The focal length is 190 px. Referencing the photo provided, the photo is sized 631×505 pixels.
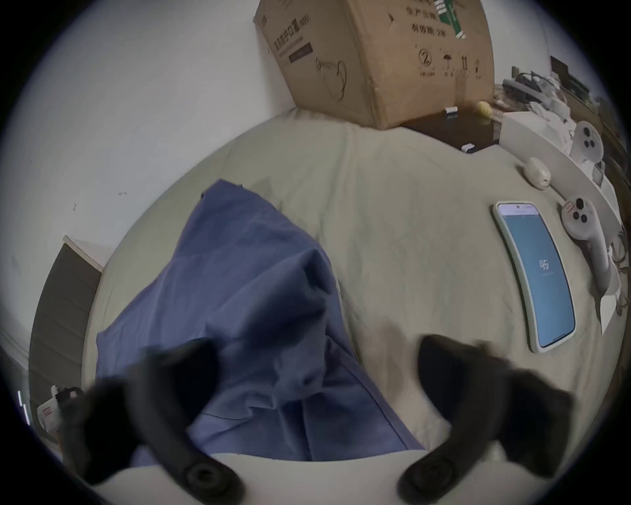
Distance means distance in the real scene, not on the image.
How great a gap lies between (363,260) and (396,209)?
7.0 centimetres

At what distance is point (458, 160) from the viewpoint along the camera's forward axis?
0.625 feet

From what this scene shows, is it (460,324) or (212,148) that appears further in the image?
(212,148)

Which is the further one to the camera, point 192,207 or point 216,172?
point 216,172

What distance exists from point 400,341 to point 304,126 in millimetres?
512

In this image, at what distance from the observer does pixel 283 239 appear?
202 mm

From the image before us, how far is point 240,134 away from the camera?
683 mm

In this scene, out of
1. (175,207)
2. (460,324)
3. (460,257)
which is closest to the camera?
(460,324)

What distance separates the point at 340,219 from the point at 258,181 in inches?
7.55

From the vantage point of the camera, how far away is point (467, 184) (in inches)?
6.51

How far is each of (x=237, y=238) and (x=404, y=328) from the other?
0.656 ft

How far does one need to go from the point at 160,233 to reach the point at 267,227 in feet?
1.219

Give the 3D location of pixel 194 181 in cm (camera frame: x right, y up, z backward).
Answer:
(-37.9, 22.3, -48.3)

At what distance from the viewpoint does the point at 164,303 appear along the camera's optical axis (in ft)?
0.628

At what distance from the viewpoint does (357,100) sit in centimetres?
29.7

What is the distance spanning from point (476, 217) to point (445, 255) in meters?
0.064

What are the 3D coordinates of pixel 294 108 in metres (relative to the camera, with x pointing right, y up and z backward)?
(-0.090, 0.617, -0.646)

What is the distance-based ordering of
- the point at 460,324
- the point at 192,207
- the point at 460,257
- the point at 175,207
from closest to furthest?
the point at 460,324 < the point at 460,257 < the point at 192,207 < the point at 175,207

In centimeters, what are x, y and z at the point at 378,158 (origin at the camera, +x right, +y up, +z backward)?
(9.2, 13.6, -23.8)

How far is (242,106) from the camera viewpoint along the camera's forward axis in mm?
598

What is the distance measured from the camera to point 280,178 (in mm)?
282

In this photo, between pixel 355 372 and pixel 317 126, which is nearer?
pixel 355 372

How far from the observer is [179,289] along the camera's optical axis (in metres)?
0.200
